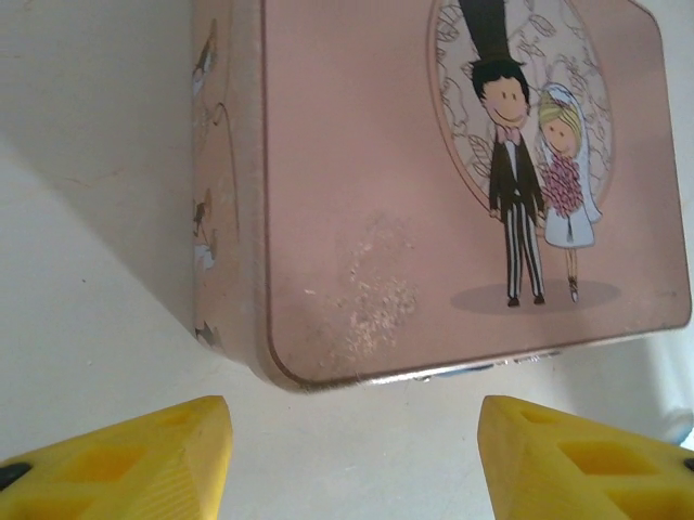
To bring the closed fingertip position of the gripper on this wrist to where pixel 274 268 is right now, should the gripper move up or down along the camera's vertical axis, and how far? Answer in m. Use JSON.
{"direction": "up", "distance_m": 0.033}

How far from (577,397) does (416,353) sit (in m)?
0.25

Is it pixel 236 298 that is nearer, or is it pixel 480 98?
pixel 236 298

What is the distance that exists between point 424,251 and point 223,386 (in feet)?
0.35

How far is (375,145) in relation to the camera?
0.13 m

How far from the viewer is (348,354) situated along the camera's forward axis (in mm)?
116

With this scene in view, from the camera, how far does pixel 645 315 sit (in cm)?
20.3

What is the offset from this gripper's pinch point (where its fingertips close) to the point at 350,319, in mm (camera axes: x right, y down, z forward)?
(-1, -18, 24)

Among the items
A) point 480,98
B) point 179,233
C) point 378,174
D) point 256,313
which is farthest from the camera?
point 179,233

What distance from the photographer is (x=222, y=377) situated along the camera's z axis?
0.595ft

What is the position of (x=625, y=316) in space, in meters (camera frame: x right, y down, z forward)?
(0.127, 0.026, 0.193)

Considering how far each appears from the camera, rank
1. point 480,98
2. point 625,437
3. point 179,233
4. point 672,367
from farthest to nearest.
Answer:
point 672,367 → point 179,233 → point 480,98 → point 625,437

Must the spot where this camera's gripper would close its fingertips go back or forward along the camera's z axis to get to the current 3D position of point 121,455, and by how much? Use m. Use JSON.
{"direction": "back", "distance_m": 0.023}

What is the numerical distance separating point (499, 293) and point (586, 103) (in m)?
0.11

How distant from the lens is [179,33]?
18.5 centimetres

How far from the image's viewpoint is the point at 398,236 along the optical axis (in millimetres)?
130

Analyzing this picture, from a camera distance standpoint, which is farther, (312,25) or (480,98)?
(480,98)

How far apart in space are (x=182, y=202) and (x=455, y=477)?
0.689 ft

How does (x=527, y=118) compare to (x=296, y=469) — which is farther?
(x=296, y=469)

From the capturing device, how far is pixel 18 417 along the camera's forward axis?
0.14 m

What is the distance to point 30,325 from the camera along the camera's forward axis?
0.487 feet

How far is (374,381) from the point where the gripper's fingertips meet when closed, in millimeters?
27

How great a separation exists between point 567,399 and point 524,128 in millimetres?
225

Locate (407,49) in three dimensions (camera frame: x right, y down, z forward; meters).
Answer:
(0.020, -0.069, 0.139)

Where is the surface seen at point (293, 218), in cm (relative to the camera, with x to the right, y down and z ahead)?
(-1.4, -1.1, 11.3)

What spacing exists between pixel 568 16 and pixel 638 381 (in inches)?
12.18

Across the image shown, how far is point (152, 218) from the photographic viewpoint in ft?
0.56
